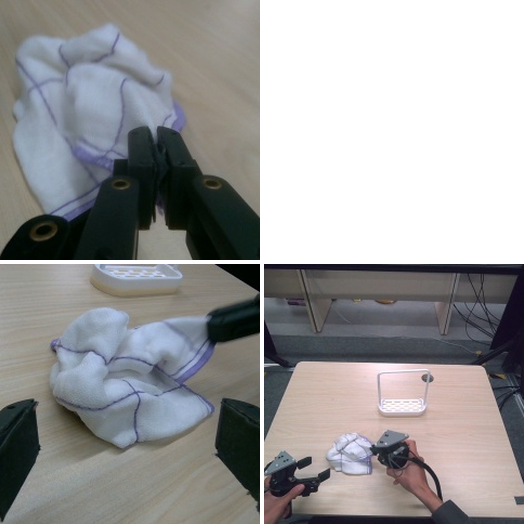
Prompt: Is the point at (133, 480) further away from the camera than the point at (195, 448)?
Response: nope

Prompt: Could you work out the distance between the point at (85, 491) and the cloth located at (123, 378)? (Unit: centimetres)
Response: about 7.9 cm

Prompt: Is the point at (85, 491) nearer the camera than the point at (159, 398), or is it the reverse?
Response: the point at (85, 491)

